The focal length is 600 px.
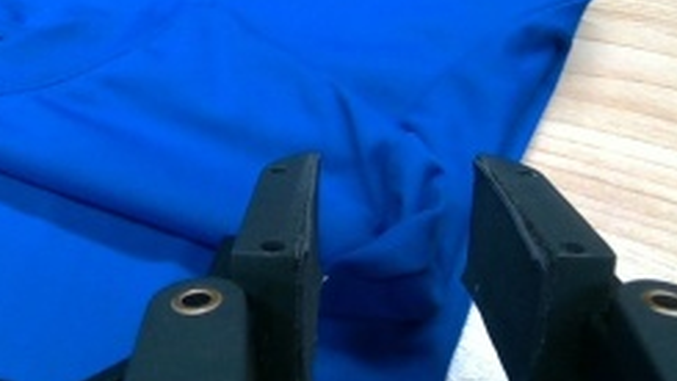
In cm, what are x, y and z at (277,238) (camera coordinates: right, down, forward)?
(-0.7, 0.6, 7.4)

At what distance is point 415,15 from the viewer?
18.7cm

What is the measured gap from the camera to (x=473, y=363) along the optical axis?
11.0 cm

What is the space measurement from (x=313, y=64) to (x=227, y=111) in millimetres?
32

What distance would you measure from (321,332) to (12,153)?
8.4 cm

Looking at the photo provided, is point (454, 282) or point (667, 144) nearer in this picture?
point (454, 282)

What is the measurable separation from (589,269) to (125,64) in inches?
5.30

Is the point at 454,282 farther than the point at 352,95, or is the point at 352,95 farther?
the point at 352,95

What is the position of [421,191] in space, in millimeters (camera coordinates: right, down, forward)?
(18, 0, 133)

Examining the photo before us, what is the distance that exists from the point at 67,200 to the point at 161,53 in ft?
0.17

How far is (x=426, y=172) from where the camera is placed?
5.41 inches

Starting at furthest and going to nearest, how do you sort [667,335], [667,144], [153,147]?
1. [667,144]
2. [153,147]
3. [667,335]

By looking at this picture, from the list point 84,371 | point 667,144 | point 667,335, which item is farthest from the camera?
point 667,144

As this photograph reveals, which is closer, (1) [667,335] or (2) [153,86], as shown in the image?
(1) [667,335]

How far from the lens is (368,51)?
0.580ft

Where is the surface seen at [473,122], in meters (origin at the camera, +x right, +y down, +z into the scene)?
(0.037, -0.018, 0.161)

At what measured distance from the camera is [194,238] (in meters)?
0.13

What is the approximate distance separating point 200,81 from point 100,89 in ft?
0.09

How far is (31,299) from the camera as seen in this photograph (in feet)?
0.37

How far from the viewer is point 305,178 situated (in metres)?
0.09

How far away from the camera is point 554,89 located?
172 millimetres

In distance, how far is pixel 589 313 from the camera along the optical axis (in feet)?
0.24
